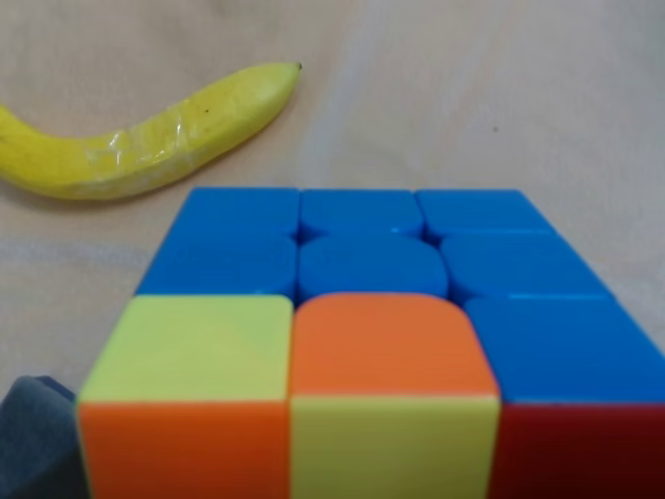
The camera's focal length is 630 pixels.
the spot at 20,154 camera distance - 13.7 in
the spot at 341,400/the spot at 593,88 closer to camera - the spot at 341,400
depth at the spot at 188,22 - 14.9 in
